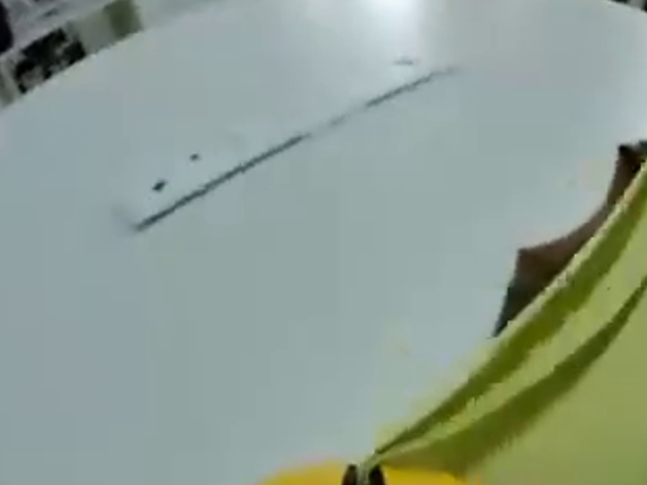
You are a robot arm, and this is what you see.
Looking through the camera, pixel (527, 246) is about 7.5 inches away.
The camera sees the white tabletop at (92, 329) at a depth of 7.9 inches.
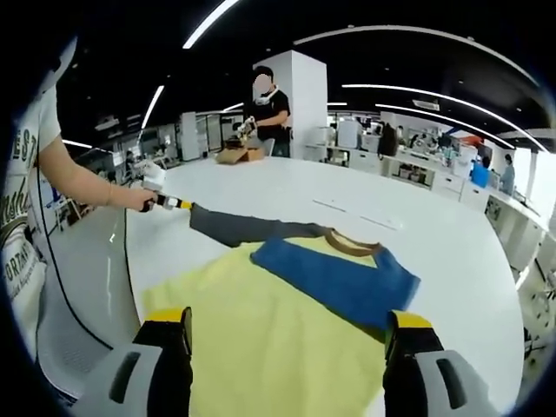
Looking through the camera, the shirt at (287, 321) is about 8.8 inches away.
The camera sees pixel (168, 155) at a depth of 175.4 inches.
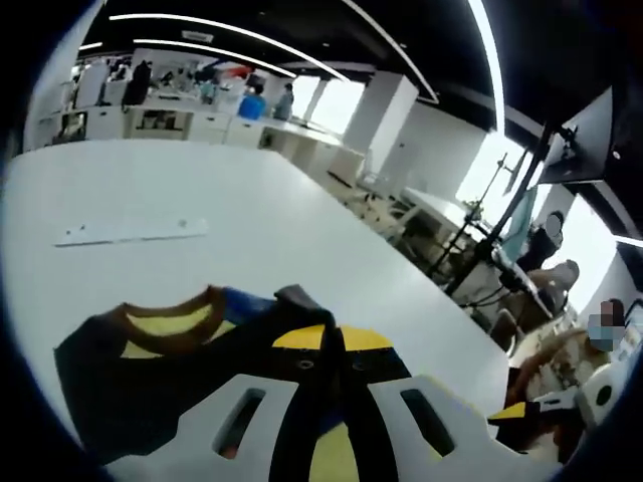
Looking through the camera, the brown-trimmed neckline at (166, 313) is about 6.5 inches away.
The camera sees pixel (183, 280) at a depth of 8.5 inches.
